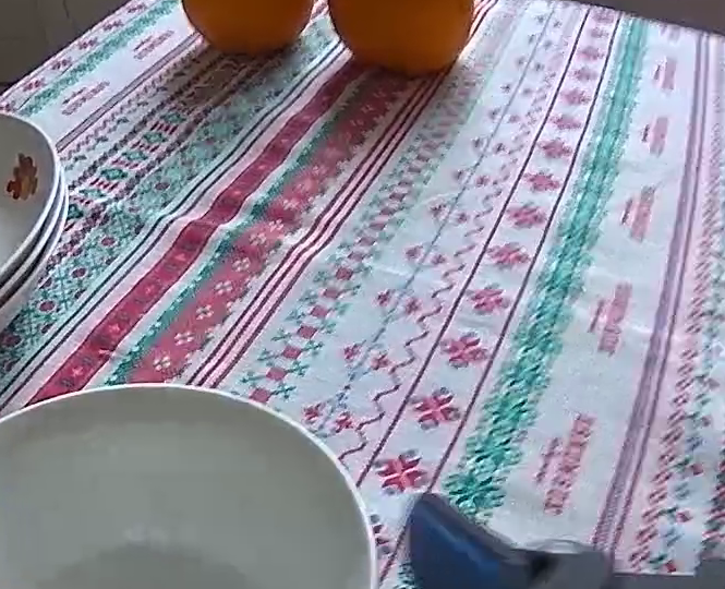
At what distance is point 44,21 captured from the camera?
53.37 inches

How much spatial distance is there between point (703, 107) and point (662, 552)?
0.904ft

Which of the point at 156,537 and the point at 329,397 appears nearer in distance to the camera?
the point at 156,537

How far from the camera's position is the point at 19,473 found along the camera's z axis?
0.572ft

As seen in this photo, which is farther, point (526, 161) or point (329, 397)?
point (526, 161)

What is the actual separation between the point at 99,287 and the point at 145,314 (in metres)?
0.029

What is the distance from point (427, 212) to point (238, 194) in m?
0.086

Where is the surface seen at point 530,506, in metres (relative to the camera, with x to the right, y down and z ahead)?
(0.054, 0.064, 0.243)

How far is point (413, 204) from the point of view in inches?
14.03

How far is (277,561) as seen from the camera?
17.2 centimetres

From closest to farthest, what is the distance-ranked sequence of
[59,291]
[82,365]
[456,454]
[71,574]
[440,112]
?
[71,574] → [456,454] → [82,365] → [59,291] → [440,112]

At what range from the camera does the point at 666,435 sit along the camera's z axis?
26.0 centimetres

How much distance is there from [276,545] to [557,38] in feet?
1.286

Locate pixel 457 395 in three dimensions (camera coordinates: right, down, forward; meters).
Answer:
(0.033, 0.034, 0.277)

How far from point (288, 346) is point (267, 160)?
123mm

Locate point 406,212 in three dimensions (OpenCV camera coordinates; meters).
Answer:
(0.019, -0.035, 0.353)

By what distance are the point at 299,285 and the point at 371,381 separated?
57 mm

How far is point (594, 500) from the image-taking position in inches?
9.58

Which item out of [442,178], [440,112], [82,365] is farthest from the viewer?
[440,112]

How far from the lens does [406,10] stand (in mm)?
408

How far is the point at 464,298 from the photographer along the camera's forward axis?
1.023ft

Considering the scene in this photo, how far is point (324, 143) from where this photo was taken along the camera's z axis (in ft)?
1.296

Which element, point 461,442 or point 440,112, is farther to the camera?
point 440,112
